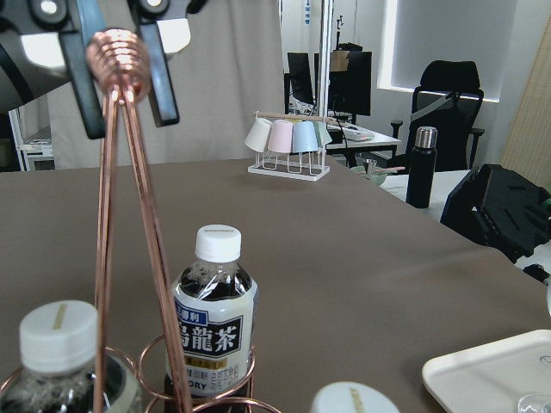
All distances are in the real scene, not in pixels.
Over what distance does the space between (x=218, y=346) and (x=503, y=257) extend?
0.614m

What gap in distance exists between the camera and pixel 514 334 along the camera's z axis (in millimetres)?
519

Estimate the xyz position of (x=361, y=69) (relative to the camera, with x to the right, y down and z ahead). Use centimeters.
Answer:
(44.5, -71.7, 209.6)

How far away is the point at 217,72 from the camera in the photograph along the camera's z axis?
1.858m

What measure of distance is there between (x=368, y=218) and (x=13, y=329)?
0.678 metres

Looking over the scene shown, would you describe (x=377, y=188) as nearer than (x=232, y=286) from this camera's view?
No

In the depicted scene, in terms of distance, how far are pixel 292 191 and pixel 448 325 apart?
0.595 metres

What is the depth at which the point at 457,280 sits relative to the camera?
0.646 metres

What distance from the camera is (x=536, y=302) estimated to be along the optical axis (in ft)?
1.923

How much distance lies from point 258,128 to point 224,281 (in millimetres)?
950

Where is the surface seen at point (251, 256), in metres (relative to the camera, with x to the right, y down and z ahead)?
(-0.044, 0.093, 0.715)

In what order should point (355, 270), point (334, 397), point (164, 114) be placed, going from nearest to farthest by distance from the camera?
1. point (334, 397)
2. point (164, 114)
3. point (355, 270)

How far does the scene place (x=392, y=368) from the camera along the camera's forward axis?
460 mm

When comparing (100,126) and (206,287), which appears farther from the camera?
(206,287)

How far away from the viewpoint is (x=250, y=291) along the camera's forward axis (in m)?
0.276

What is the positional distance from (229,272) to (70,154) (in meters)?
1.794

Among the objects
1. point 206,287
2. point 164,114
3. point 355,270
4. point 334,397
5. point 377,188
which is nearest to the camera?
point 334,397

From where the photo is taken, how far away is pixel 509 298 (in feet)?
1.947

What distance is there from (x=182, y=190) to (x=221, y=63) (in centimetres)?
100.1

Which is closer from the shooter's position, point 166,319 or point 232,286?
point 166,319

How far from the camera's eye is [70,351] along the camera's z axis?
0.193 meters

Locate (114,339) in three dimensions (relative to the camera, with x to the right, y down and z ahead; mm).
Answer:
(-206, 170, 504)

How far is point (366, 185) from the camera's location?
3.689ft
